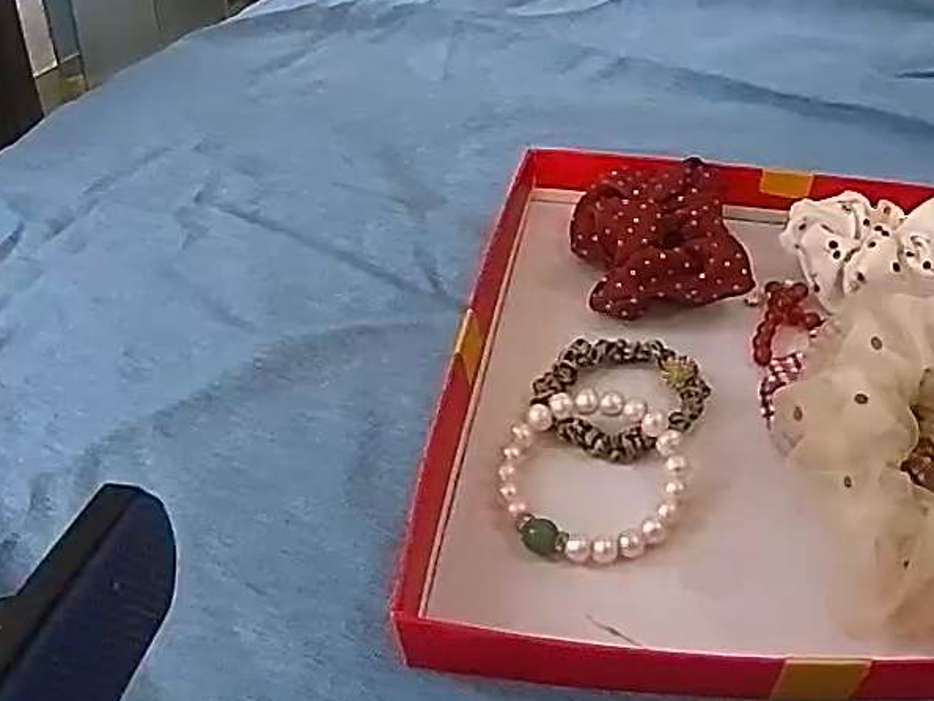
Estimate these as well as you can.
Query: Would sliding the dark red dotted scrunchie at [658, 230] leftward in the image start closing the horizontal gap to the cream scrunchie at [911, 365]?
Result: no
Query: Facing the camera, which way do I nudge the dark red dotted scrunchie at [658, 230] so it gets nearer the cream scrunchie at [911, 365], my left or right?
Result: left
